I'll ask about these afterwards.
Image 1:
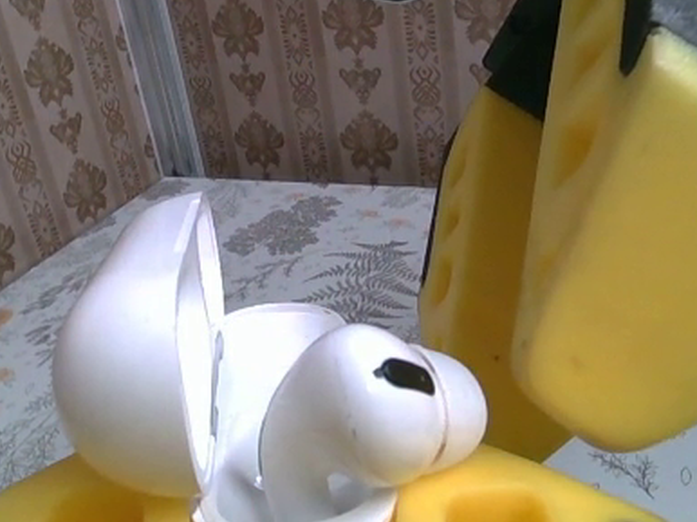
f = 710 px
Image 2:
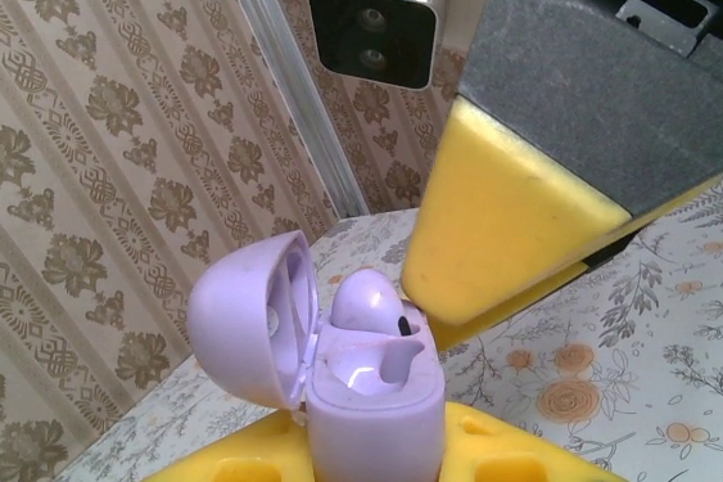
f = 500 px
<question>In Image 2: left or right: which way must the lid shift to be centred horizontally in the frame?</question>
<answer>right</answer>
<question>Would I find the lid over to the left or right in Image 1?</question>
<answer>left</answer>
